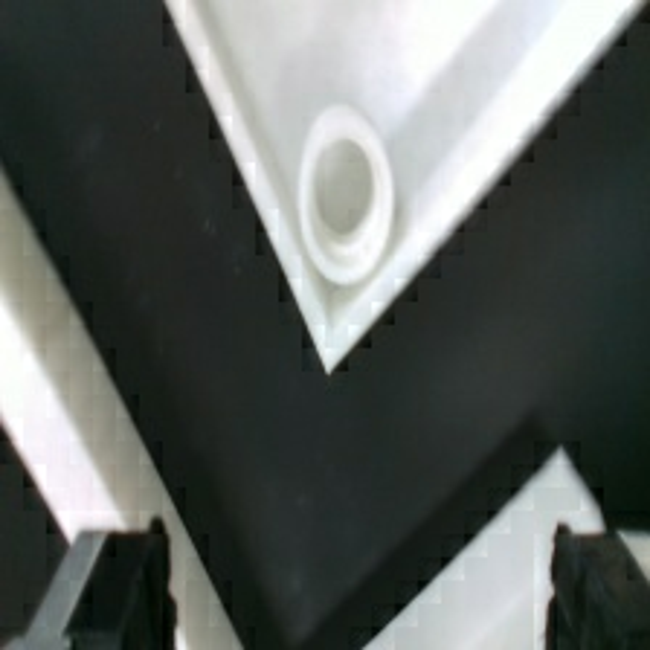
Query: What's the depth of the surface at (105, 97) in this frame, in mm?
Result: 172 mm.
Query: What's the range from the camera to the surface at (465, 326), in mm?
Result: 193 mm.
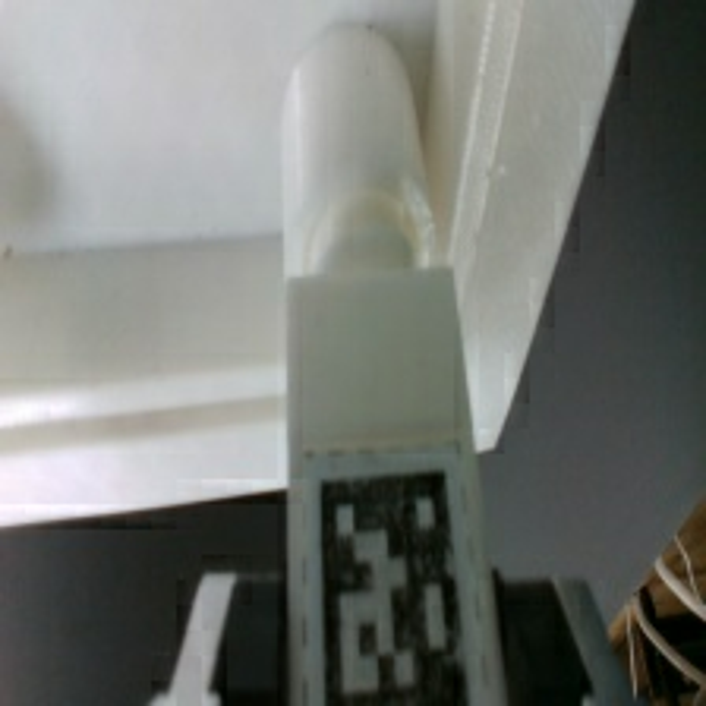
Query: What's the depth of the surface at (275, 203) in this frame, in mm?
Result: 131 mm.
Query: What's the range from the camera to the surface at (278, 45), in mm?
Result: 111 mm.
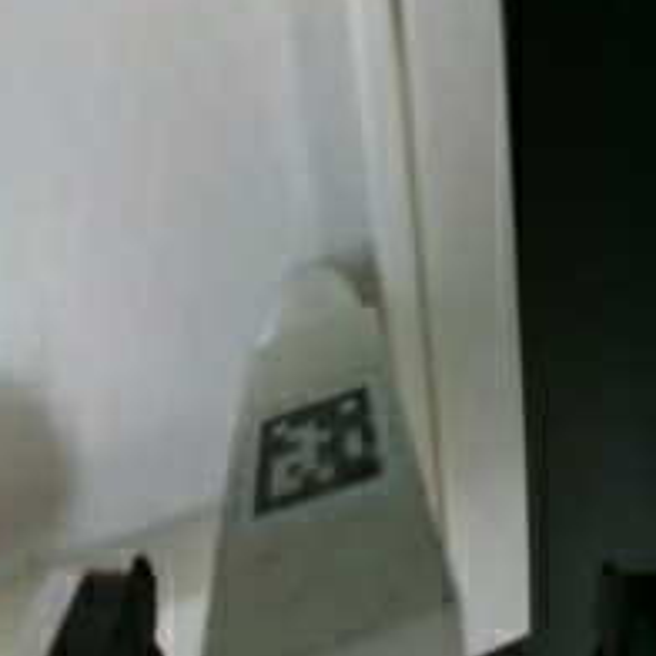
Query: What's the depth of the surface at (61, 557) in this frame, in mm?
Result: 151 mm.
Query: What's the range from the camera to the surface at (523, 31), in mm?
Result: 139 mm.
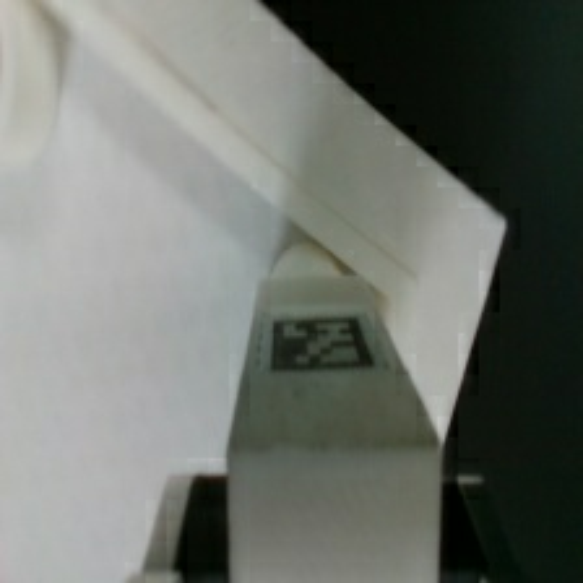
Query: What's the depth of the surface at (566, 461) in this frame, in mm?
Result: 162 mm.
Query: What's the range from the camera to the surface at (180, 152), in mm?
Result: 148 mm.
